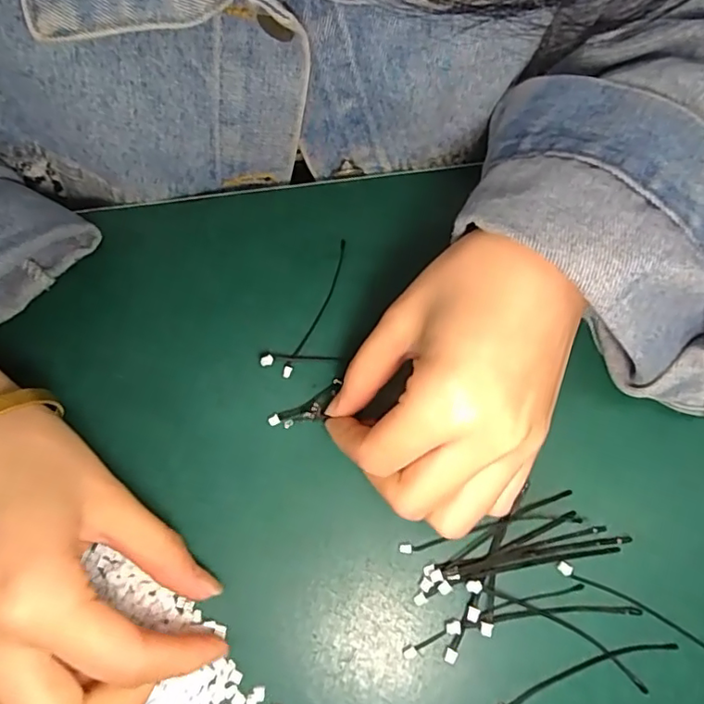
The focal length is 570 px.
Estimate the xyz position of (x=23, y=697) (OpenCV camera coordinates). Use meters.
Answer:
(-0.094, 0.099, 0.164)

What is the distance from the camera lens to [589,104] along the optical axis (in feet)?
0.740

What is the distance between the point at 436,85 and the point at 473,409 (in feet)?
0.509

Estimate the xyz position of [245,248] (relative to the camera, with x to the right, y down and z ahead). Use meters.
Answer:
(-0.053, -0.051, 0.272)

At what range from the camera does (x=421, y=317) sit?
0.656 ft

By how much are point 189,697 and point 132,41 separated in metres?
0.252

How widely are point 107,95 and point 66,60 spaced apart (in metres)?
0.020

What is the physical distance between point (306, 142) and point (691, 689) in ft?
0.903

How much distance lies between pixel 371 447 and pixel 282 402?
64mm

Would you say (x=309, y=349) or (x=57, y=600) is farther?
(x=309, y=349)

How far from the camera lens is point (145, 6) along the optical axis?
194 mm

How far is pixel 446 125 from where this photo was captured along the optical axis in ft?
0.885

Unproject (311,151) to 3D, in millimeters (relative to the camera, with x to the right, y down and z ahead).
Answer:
(-21, -103, 282)

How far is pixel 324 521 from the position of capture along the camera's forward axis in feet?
0.772

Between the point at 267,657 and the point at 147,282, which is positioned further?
the point at 147,282

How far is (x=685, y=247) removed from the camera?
0.187 meters

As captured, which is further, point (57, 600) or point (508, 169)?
point (508, 169)

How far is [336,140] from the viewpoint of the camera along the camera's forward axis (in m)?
0.274

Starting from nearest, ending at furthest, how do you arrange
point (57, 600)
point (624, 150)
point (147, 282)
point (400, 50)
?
1. point (57, 600)
2. point (624, 150)
3. point (400, 50)
4. point (147, 282)

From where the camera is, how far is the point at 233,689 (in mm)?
214

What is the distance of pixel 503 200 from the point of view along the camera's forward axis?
0.645 ft

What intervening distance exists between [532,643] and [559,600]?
1.9cm

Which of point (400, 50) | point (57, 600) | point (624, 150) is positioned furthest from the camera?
point (400, 50)
